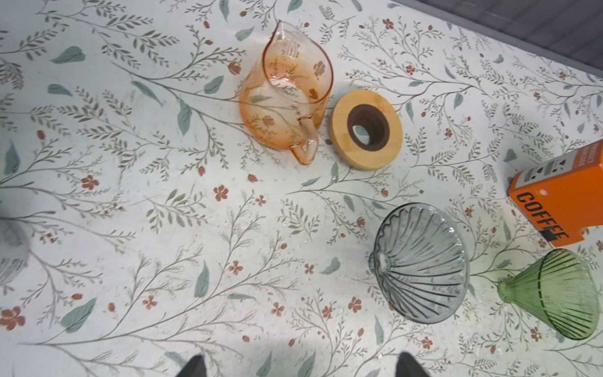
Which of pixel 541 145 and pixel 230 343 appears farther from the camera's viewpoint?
pixel 541 145

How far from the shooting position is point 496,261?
0.425 m

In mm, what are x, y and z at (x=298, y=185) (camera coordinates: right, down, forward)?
(-4, -3, 365)

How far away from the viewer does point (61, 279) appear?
0.274 metres

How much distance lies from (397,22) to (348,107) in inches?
7.86

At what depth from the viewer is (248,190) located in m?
0.346

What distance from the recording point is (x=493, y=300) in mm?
408

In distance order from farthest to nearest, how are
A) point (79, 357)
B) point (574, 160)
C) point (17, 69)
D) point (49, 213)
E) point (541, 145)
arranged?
point (541, 145) > point (574, 160) > point (17, 69) > point (49, 213) > point (79, 357)

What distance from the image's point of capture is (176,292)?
29.9 centimetres

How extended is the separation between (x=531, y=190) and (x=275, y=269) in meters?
0.379

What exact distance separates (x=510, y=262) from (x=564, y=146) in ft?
0.818

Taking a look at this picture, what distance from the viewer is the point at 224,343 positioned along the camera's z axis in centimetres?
30.0

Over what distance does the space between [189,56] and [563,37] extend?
0.683 m

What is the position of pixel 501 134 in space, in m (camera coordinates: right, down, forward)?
(0.322, -0.081, 0.488)

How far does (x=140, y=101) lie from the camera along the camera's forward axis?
335 millimetres

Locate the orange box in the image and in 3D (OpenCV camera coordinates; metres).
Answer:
[560, 201], at (0.355, 0.018, 0.411)

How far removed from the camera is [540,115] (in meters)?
0.527

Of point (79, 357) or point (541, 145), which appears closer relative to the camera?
point (79, 357)
